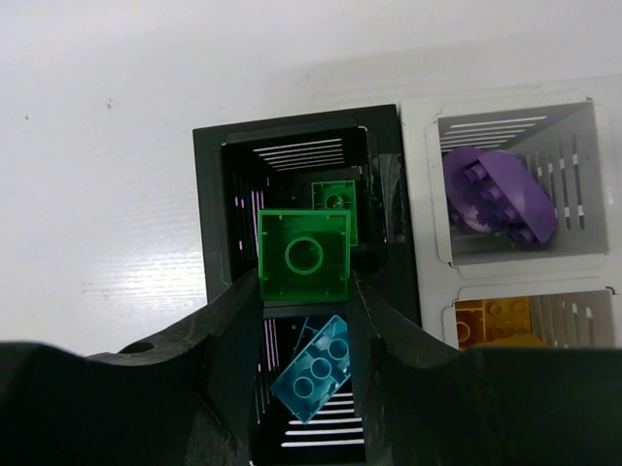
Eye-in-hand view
Measured from the camera, point (480, 141) is 248 mm away.
The teal lego @ (313, 381) has a depth from the camera of 233 mm.
Looking through the camera, the purple lego @ (496, 194) is about 228 mm away.
The depth of the orange lego @ (491, 320) exceeds that of the black containers @ (209, 194) by 63 mm.
As far as I can tell, the green lego @ (306, 256) is 140 mm from the camera.
The camera depth at point (190, 419) is 66 mm.
The z-distance from the camera to point (196, 25) is 336 mm.
In the comparison between point (529, 199) and point (43, 208), the closer to the camera is point (529, 199).
